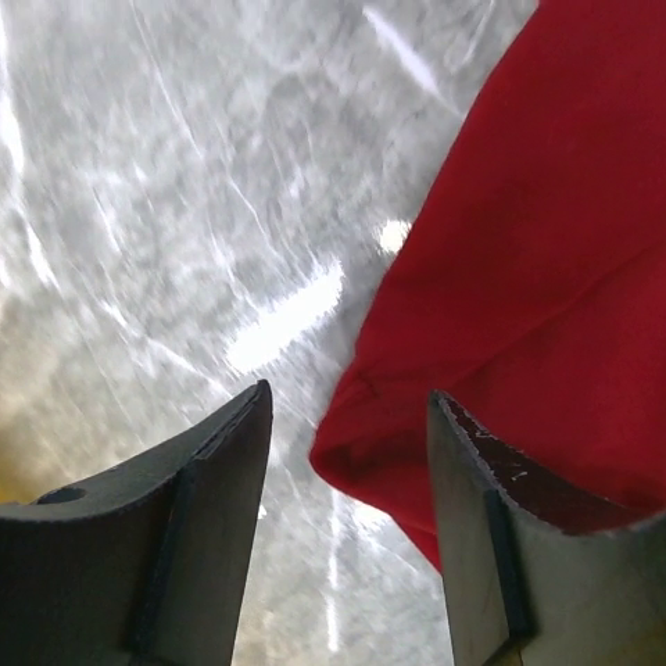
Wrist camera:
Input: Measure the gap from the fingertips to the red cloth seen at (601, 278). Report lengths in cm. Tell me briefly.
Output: My estimate: 8.6 cm.
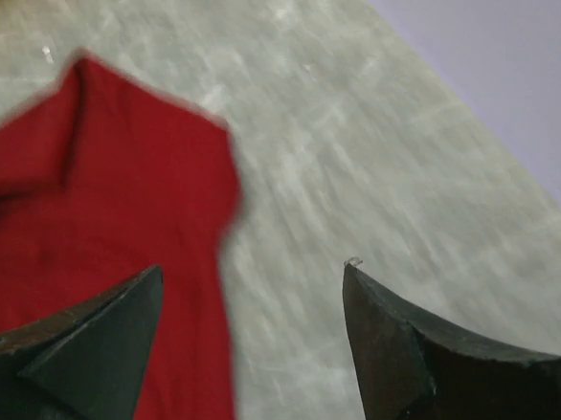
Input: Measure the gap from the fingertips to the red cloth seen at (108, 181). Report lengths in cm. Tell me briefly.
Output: My estimate: 24.0 cm.
